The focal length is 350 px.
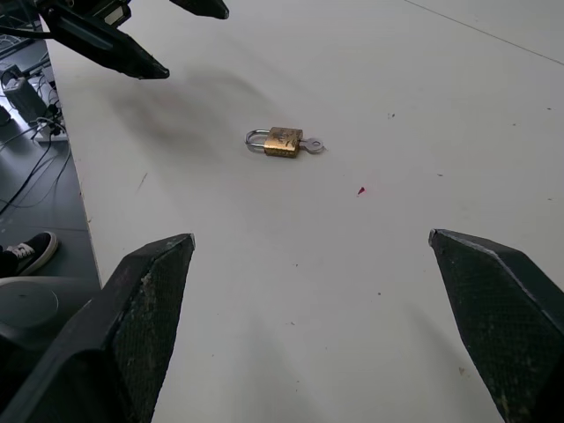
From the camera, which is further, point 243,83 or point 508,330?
point 243,83

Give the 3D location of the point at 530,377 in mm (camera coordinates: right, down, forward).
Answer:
(46, 30, 63)

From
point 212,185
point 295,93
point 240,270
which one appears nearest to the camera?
point 240,270

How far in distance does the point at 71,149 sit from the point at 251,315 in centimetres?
20.7

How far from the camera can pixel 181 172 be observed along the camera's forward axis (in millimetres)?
244

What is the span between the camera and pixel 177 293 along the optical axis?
0.088 meters

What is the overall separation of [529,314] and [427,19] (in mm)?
380

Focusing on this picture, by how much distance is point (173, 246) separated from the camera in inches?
3.43

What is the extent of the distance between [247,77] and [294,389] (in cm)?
26.2

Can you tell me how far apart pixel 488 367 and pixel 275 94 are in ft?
0.854

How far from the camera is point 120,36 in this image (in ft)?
0.735

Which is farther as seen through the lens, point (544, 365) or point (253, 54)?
point (253, 54)

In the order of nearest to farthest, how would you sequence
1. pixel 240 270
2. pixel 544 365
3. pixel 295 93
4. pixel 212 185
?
pixel 544 365 < pixel 240 270 < pixel 212 185 < pixel 295 93

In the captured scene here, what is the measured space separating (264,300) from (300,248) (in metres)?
0.037

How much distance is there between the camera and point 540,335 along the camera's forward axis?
0.060 metres

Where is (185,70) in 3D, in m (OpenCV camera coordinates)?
(-0.088, -0.134, 0.329)

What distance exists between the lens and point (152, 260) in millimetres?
75

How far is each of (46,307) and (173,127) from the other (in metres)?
0.224

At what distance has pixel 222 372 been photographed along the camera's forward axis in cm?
15.0

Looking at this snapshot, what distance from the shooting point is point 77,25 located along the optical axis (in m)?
0.224

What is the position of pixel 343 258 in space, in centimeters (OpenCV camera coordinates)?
(3.5, 2.5, 18.5)

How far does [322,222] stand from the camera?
204mm

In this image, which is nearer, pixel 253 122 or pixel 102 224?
pixel 102 224
